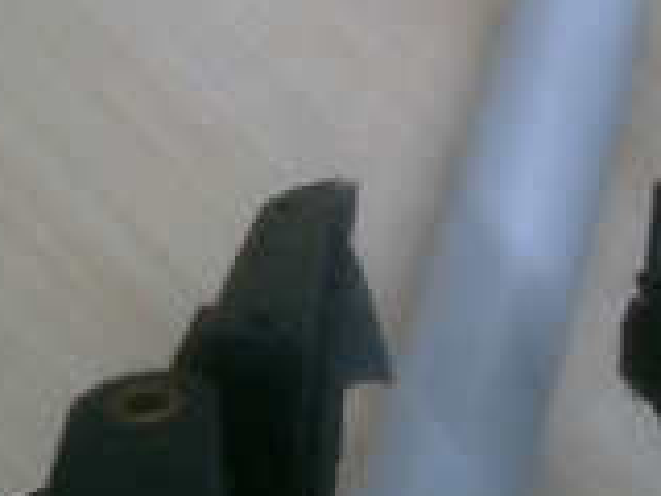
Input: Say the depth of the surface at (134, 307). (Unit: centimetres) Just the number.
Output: 16.1
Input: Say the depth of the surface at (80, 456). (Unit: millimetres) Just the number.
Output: 65
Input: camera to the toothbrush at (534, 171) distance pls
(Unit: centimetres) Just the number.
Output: 15.0
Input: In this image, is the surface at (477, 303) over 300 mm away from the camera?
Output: No.
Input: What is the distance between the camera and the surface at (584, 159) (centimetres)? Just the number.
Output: 15.2
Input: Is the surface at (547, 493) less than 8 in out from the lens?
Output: Yes.
